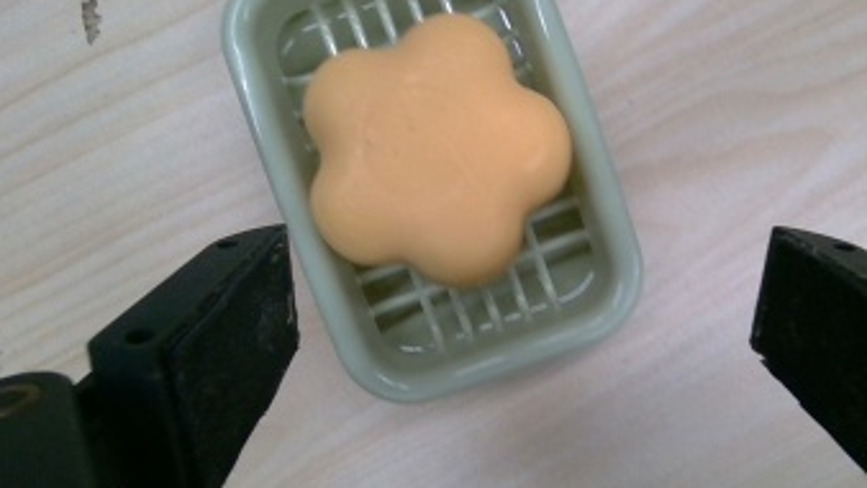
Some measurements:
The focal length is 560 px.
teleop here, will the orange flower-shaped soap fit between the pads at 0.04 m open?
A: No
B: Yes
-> A: No
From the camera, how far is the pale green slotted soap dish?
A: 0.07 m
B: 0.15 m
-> B: 0.15 m
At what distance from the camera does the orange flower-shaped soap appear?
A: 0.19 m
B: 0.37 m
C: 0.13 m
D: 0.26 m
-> C: 0.13 m
